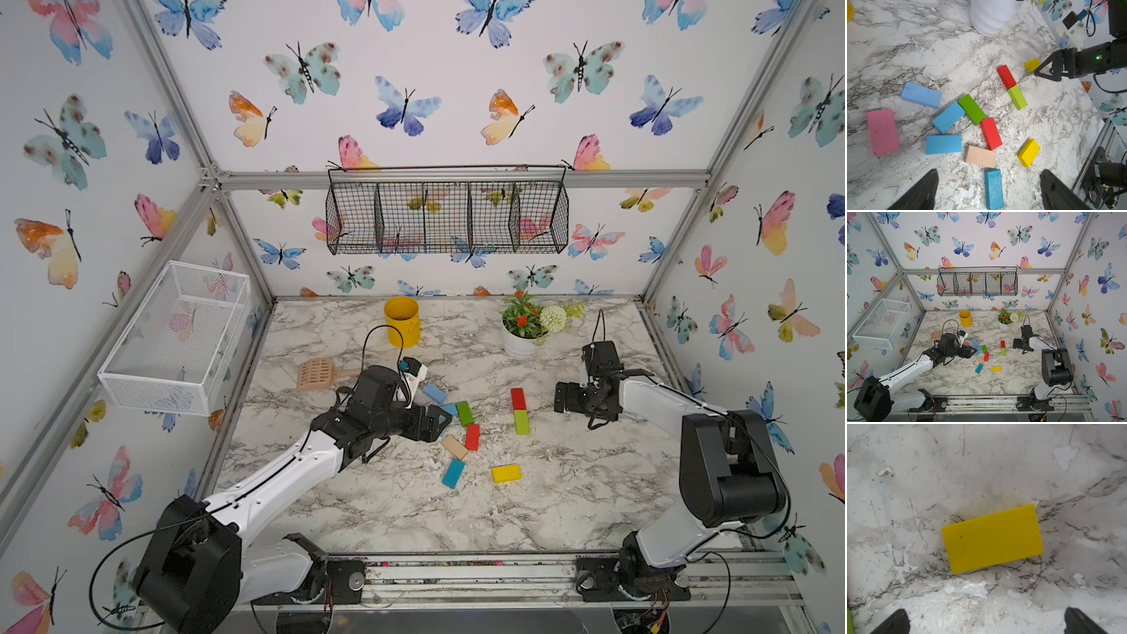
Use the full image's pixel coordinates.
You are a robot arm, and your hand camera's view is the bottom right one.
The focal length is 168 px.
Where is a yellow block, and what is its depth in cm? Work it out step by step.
Location: (992, 538)
Edges: (946, 549), (1039, 529)
Span in pixels = sqrt((1039 - 946)^2 + (549 - 529)^2) = 95 px
True span ≈ 6.0 cm
Depth = focal length * true span / span in pixels = 168 * 6.0 / 95 = 10.6 cm
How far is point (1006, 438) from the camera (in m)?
0.114
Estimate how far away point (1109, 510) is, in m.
0.113
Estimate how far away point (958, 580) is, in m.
0.126
